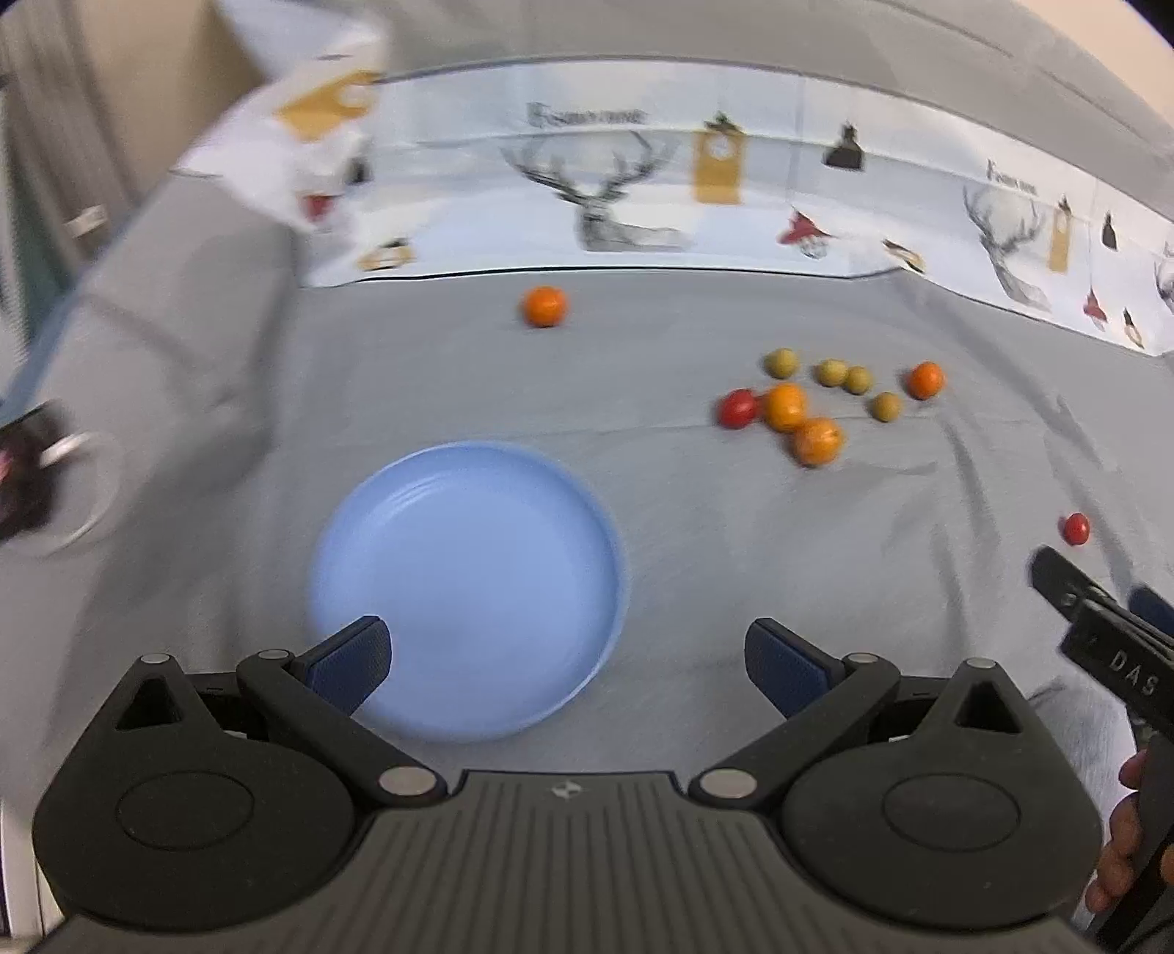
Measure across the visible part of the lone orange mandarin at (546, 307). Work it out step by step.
Real size ≈ 4.3 cm
Edge pixels: (519, 307), (568, 307)
Apparent size = 568 − 519 = 49 px
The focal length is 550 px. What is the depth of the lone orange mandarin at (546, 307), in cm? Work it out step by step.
Distance from the camera = focal length × real size / apparent size = 550 × 4.3 / 49 = 48.3 cm
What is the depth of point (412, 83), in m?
0.448
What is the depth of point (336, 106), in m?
0.419
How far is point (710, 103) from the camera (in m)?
0.483
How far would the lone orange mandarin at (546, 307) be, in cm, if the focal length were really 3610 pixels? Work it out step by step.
Distance from the camera = focal length × real size / apparent size = 3610 × 4.3 / 49 = 316.8 cm
